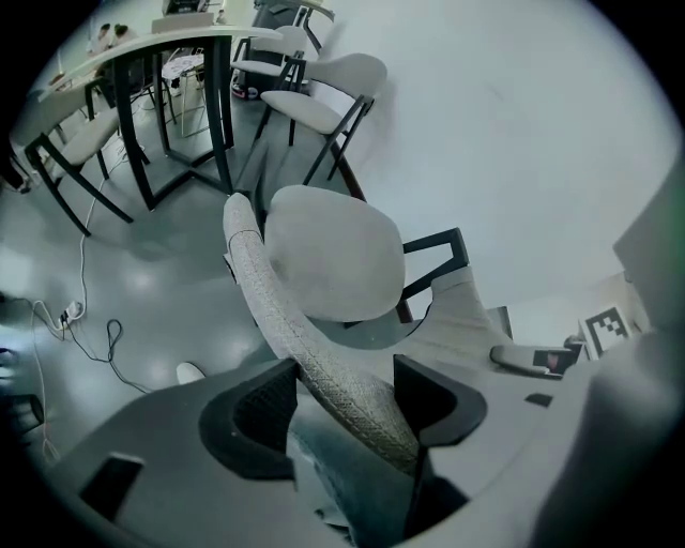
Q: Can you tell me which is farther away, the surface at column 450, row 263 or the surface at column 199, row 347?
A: surface at column 199, row 347
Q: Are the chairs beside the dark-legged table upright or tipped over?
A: They are standing upright.
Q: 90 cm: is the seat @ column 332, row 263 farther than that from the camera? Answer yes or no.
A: No.
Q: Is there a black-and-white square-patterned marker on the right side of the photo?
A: Yes, a black-and-white patterned marker is visible on the right.
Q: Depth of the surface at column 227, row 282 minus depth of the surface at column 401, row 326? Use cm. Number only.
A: -35.9
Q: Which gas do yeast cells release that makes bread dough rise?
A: Yeast releases carbon dioxide, which makes the dough rise.
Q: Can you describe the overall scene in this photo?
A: A wide, round-edged view shows an indoor room with a smooth grey floor and a pale wall. Dark gripper jaws are at the chair in the foreground, and more chairs stand around a table with dark legs further back. Cables lie on the floor to the left, and people can be seen in the far background.
